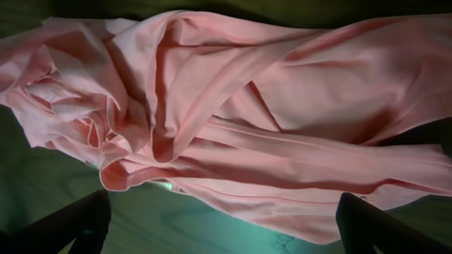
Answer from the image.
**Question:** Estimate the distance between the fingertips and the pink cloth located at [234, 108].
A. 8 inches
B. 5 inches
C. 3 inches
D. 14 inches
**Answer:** B.

